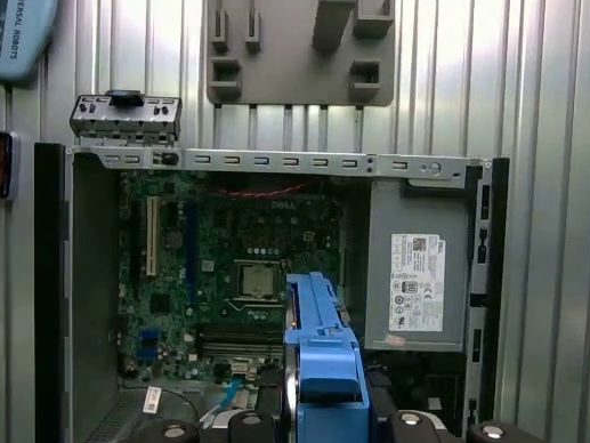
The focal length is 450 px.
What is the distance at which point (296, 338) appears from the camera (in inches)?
6.33

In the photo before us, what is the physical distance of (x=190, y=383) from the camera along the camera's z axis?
510mm

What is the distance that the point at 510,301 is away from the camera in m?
0.52

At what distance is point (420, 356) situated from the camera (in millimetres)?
514

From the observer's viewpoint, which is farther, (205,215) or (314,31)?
(205,215)

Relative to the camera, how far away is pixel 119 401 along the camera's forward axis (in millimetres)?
491

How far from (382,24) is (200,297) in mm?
351

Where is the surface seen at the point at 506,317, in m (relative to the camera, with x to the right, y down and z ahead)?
(0.244, 0.111, 0.522)

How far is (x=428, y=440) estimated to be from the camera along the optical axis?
4.02 inches

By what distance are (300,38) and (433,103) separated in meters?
0.17

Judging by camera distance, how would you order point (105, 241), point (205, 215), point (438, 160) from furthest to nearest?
point (205, 215) → point (105, 241) → point (438, 160)

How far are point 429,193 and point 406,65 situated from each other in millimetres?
215

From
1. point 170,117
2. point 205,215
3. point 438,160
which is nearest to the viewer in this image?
point 438,160

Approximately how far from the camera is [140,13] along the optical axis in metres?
0.50

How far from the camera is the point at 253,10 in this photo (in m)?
0.47

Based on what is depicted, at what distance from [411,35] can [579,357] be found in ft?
1.38

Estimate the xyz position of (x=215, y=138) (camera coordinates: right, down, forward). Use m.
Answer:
(-0.090, -0.094, 0.509)

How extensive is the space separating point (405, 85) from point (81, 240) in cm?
37.0

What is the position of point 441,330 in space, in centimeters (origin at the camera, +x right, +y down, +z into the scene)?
(11.7, 8.7, 36.2)

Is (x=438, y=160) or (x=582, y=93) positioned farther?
(x=582, y=93)

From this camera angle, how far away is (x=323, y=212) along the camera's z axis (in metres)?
0.49

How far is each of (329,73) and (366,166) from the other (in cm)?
20.2
